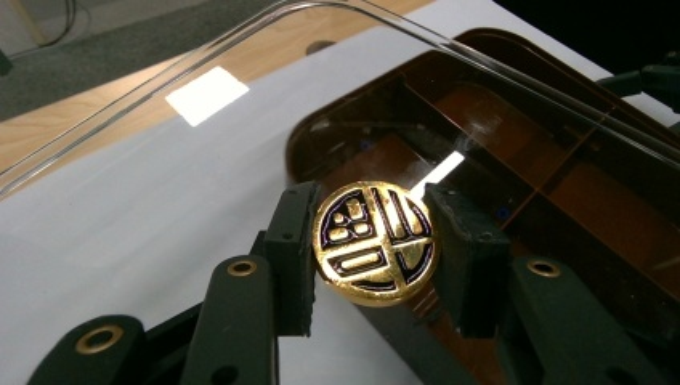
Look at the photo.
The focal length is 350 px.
Guess how far point (x=72, y=26) is from the lens. Give it in inches.
Answer:
51.6 in
How far does point (x=44, y=226) lie from the point of view of this shot (inches)?
Answer:
8.9 in
What depth does the camera see point (x=647, y=222) at (inches)?
Answer:
11.1 in
What's the distance between point (x=647, y=222) and point (x=469, y=265) (inches)?
Answer:
11.9 in
Less than 9 in from the camera: is that where point (x=376, y=210) is?
Answer:
yes
What distance is point (x=469, y=265) from the camera at (inches)?
Answer:
3.0 in
